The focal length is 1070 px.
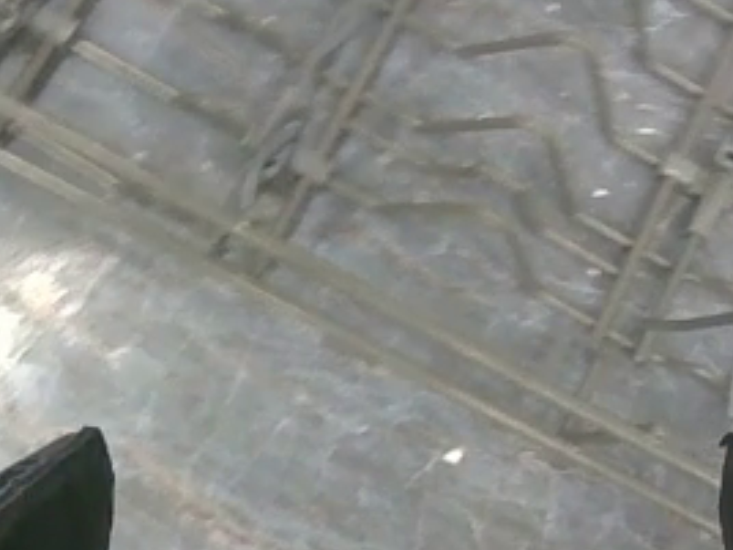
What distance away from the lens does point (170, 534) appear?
303mm

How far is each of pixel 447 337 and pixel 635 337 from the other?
6.1cm

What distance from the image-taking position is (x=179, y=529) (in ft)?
0.996

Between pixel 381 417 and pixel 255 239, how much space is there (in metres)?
0.065

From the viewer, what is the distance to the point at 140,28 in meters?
0.331

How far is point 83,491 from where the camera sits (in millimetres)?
138

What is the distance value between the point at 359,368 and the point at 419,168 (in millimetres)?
65

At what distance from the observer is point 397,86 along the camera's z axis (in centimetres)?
33.8

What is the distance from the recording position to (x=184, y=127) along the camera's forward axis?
0.326 meters

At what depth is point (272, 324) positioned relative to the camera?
0.319m

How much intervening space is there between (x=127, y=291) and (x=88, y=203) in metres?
0.028

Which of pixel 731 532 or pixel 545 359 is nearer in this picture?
pixel 731 532

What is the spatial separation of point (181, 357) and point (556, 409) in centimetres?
11.4

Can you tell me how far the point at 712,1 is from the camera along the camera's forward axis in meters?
0.359

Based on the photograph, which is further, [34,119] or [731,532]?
[34,119]

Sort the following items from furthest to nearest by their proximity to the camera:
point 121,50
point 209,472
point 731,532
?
point 121,50 → point 209,472 → point 731,532

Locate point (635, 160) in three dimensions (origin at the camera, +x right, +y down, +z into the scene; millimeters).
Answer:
(87, -37, 344)

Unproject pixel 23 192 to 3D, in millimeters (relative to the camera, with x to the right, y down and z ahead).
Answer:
(-99, -23, 317)

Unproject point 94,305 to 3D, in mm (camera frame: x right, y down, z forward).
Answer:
(-78, 9, 313)

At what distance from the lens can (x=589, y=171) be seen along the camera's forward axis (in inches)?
13.42

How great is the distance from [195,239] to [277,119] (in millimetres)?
45

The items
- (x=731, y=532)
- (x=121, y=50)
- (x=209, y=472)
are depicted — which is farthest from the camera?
(x=121, y=50)
